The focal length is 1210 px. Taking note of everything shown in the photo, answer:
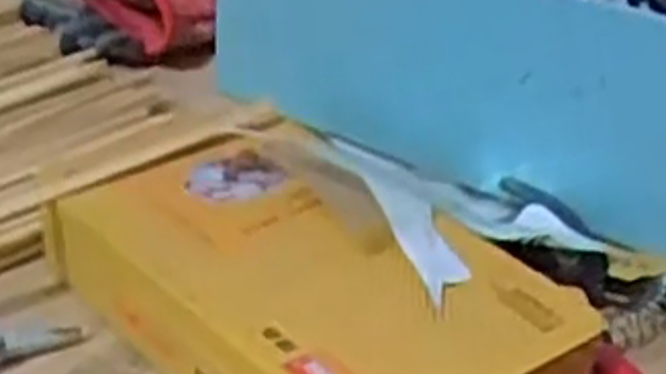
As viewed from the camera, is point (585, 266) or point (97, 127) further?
point (97, 127)

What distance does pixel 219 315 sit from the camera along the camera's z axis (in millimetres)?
361

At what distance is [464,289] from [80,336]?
132 mm

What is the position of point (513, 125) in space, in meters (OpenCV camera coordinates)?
(0.071, -0.024, 0.475)

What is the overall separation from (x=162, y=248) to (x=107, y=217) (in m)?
0.03

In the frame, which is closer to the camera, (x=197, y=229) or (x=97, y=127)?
(x=197, y=229)

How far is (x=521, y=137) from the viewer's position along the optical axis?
47.7cm

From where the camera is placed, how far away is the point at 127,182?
1.426 ft

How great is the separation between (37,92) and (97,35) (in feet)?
0.18

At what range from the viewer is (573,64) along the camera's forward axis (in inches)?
18.30

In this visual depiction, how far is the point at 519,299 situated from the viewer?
38.4 centimetres

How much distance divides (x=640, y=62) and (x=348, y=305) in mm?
165

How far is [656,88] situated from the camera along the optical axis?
0.47 metres

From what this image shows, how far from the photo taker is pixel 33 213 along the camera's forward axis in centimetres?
44.4

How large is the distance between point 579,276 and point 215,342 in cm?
14.3

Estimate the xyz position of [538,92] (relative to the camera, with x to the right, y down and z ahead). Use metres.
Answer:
(0.079, -0.036, 0.471)

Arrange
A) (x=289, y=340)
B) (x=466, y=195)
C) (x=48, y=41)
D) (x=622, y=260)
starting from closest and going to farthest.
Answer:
(x=289, y=340) < (x=622, y=260) < (x=466, y=195) < (x=48, y=41)

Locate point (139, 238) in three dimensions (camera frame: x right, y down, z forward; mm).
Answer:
(-63, 17, 394)

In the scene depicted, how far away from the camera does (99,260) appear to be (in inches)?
16.09

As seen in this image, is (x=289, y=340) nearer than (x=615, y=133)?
Yes

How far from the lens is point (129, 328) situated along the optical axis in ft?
1.32

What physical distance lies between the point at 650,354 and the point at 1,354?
221 millimetres

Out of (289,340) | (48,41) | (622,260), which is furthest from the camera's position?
(48,41)
